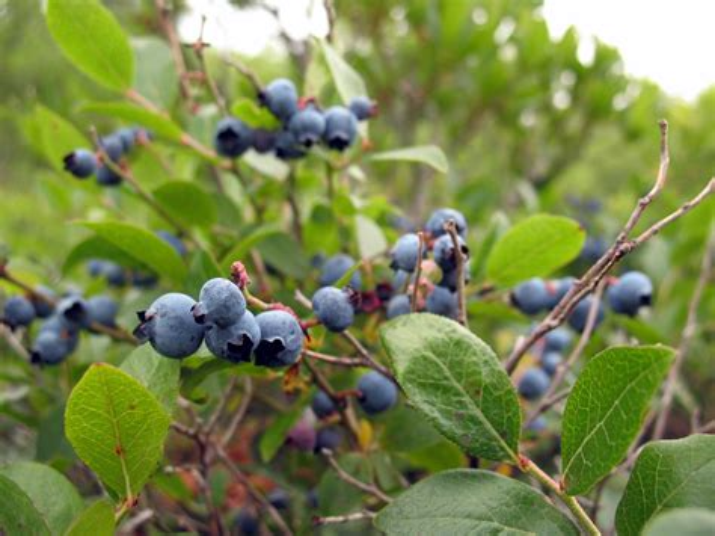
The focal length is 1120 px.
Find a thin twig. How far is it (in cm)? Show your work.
Location: (353, 479)
Edges: (320, 452), (388, 503)
Size in the image = √((388 − 320)² + (503 − 452)²) = 85 px
Actual size ≈ 1.7 cm
Depth = focal length × actual size / size in the image = 1120 × 1.7 / 85 = 22.4 cm
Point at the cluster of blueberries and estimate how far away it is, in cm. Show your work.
Location: (293, 124)
Edges: (214, 136), (374, 113)
Size in the image = √((374 − 214)² + (136 − 113)²) = 162 px
Actual size ≈ 3.5 cm
Depth = focal length × actual size / size in the image = 1120 × 3.5 / 162 = 24.2 cm
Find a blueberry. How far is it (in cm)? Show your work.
Location: (171, 326)
Edges: (154, 301), (190, 354)
Size in the image = √((190 − 154)² + (354 − 301)²) = 64 px
Actual size ≈ 1.1 cm
Depth = focal length × actual size / size in the image = 1120 × 1.1 / 64 = 19.2 cm
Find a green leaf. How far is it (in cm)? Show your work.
Location: (608, 411)
Edges: (566, 491), (644, 346)
Size in the image = √((644 − 566)² + (491 − 346)²) = 165 px
Actual size ≈ 2.6 cm
Depth = focal length × actual size / size in the image = 1120 × 2.6 / 165 = 17.6 cm
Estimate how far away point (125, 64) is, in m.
0.273
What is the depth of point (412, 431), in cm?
23.8
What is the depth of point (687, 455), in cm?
17.3
